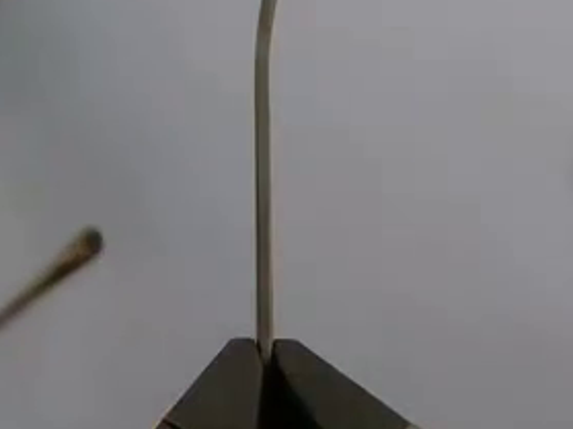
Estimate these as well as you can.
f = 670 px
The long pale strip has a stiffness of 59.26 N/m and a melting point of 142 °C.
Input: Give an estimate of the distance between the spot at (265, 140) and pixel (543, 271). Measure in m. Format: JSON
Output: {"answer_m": 0.143}
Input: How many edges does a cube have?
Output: 12 edges
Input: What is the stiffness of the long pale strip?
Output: 59.26 N/m
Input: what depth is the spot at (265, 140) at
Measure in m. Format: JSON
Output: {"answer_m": 0.342}
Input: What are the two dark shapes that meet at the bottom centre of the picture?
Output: Gripper fingers
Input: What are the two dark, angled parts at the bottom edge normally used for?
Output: Grasping and holding things
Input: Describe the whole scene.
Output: A robot gripper at the bottom of the view meets the end of a long, thin, pale strip that runs up and out of the top of the picture. On the left is a blurry brownish stick with a thicker, dark end. The background is a plain grey surface.
